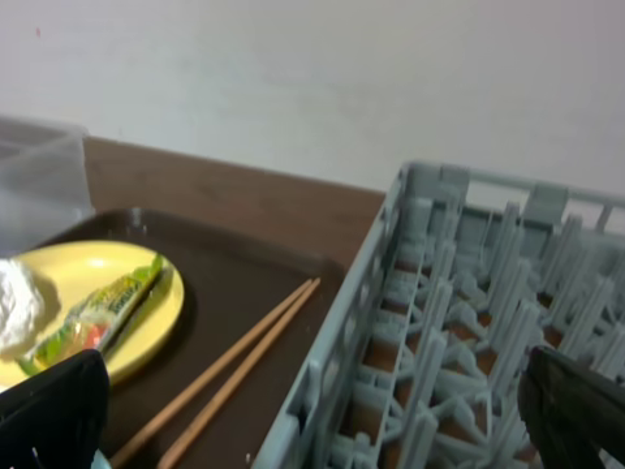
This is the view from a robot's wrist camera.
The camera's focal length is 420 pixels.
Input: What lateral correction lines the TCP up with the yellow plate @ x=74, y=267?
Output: Just about 222 mm to the left.
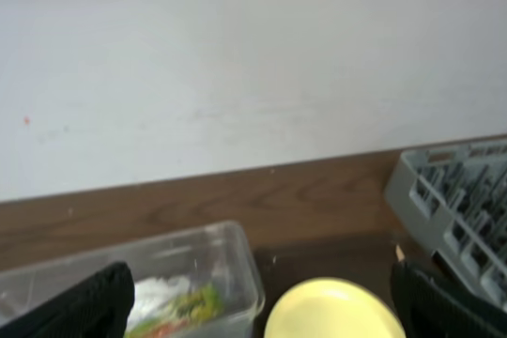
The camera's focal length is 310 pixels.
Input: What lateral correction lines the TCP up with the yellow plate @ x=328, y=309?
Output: Just about 97 mm to the right.
